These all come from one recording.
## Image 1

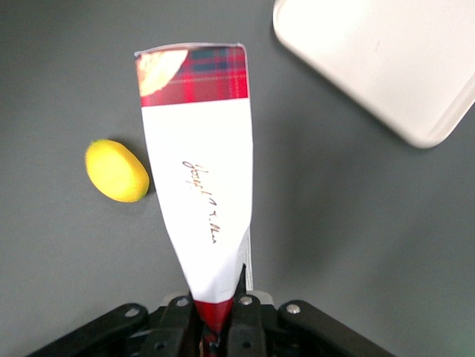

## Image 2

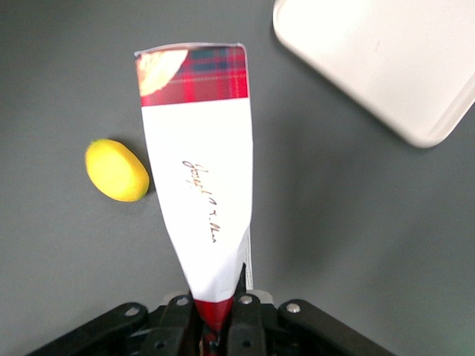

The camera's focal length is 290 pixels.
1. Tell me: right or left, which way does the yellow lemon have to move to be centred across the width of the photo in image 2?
right
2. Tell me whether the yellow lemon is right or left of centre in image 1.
left
